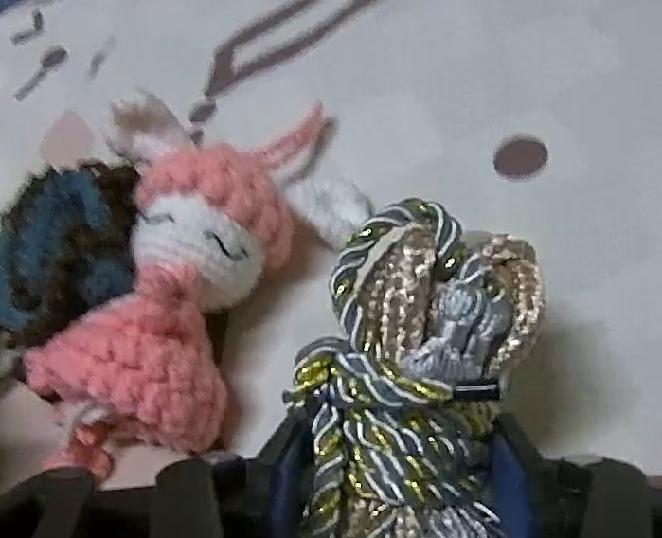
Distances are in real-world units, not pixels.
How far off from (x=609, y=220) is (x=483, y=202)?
4.4cm

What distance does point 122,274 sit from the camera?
0.231 meters

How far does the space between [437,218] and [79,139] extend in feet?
0.773

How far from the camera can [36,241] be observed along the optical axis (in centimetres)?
22.8

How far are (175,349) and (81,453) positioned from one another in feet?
0.188

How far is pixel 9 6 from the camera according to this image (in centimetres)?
42.1

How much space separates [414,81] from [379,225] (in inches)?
5.55

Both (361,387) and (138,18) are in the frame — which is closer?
(361,387)

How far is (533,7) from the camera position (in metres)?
0.272

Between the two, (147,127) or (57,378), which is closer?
(57,378)

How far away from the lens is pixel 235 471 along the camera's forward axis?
0.333 feet

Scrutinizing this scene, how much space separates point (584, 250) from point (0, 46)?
0.360 metres

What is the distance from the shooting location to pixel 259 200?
0.736 feet

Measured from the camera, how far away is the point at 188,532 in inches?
3.04

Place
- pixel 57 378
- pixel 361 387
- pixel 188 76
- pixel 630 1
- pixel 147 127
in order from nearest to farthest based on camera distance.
1. pixel 361 387
2. pixel 57 378
3. pixel 147 127
4. pixel 630 1
5. pixel 188 76

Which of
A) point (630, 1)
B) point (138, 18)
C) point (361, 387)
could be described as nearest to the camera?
point (361, 387)

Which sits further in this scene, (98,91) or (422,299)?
(98,91)

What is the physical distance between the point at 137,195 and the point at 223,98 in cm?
8.7

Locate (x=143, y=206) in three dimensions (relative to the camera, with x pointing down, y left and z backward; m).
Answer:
(-0.021, 0.064, -0.233)

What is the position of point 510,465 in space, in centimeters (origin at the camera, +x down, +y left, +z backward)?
(3.2, -2.8, -10.7)

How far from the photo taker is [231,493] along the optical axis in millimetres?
99

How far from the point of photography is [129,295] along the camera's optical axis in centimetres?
23.2

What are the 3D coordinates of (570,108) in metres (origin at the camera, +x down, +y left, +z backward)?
(-0.059, -0.087, -0.244)
